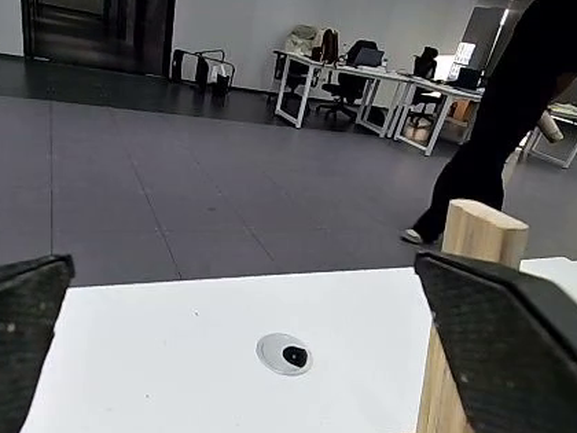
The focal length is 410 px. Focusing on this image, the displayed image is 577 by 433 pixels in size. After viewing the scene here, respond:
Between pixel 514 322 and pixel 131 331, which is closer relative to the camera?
pixel 514 322

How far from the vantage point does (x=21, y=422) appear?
0.07 m

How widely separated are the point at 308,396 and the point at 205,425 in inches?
4.13

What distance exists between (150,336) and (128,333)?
22 mm

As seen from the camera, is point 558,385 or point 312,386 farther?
point 312,386

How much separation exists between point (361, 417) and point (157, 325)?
227 mm

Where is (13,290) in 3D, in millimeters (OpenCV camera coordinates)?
(-50, 13, 73)

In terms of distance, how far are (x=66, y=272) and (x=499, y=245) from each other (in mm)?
171

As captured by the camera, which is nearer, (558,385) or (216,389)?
(558,385)

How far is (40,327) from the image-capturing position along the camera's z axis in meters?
0.08

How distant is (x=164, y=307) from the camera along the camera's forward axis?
45.6 centimetres

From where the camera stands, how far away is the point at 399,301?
584 mm

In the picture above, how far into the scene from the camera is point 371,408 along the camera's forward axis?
1.295 feet

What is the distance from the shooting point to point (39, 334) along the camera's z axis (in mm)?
81

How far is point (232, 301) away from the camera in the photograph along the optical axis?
494 millimetres

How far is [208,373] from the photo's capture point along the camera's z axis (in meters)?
0.39

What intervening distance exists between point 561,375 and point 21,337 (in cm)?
8.9

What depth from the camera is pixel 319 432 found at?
0.35 metres

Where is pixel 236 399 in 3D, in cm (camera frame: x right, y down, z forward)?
(-4.7, 16.7, 36.5)

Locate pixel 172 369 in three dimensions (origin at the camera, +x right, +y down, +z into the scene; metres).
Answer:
(-0.110, 0.144, 0.378)

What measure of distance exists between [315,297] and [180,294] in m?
0.18
